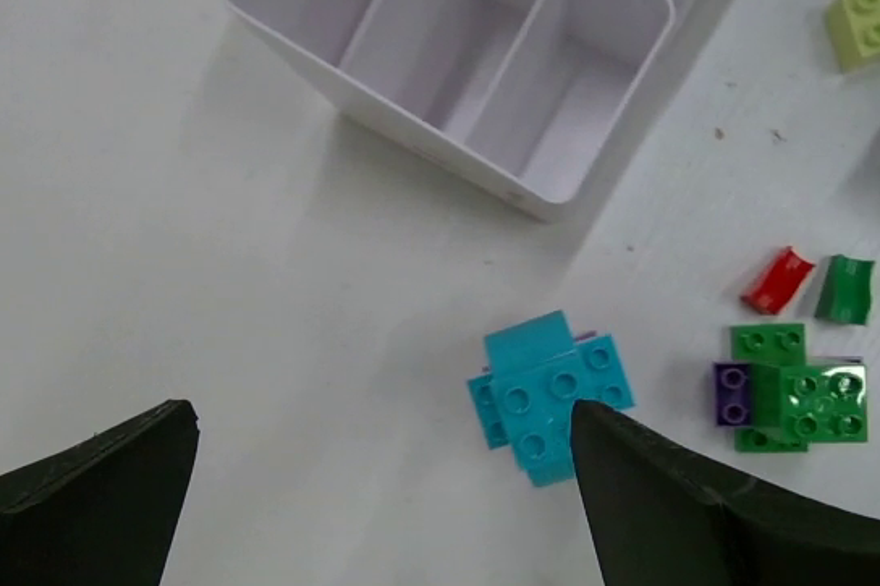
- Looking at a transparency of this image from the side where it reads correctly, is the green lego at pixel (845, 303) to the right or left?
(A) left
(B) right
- (B) right
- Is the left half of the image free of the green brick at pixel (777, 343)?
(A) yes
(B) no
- (A) yes
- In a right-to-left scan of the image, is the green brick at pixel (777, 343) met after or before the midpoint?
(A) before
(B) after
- (A) before
